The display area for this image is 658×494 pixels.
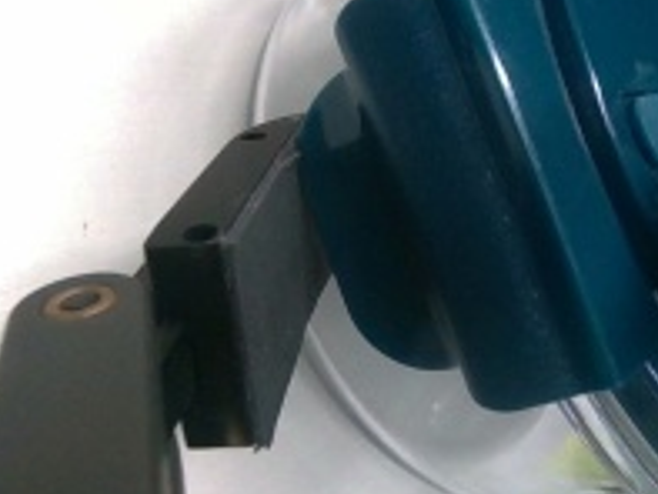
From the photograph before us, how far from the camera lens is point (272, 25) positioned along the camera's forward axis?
162 mm

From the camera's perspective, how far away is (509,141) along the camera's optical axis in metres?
0.08

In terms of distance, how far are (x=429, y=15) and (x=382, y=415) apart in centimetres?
8.5

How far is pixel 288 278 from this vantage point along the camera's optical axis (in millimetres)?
93

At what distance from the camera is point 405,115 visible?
0.08m

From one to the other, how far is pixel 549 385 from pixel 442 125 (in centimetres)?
3.2

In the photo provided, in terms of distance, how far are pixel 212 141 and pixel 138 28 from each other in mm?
24

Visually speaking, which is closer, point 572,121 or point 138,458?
point 138,458

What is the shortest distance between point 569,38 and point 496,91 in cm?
1.8

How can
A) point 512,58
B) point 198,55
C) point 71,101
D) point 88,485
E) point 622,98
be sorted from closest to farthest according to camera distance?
point 88,485 → point 512,58 → point 622,98 → point 71,101 → point 198,55

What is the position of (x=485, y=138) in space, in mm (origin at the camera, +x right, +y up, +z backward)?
(18, 12, -79)

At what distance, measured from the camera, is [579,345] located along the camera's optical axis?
7.9 centimetres

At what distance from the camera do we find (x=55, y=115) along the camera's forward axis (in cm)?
12.1

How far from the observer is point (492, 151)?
79 millimetres

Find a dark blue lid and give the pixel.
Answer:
(599, 105)

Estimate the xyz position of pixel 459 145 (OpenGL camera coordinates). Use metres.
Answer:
(0.015, 0.012, -0.080)

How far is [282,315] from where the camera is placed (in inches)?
3.55
